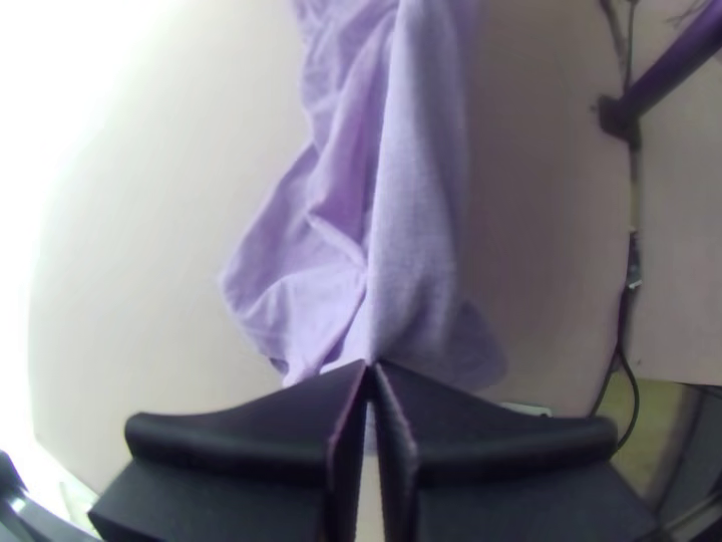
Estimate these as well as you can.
Operator: What distance is the point at column 193, row 216 from the camera at (cm)? Just the number.
Robot: 31.0
Operator: What's the camera depth reading for the point at column 523, row 279 (cm)? Just the number.
Robot: 26.3
Operator: From the camera, how far is the point at column 618, row 281 (cm)? Just the number.
Robot: 24.9
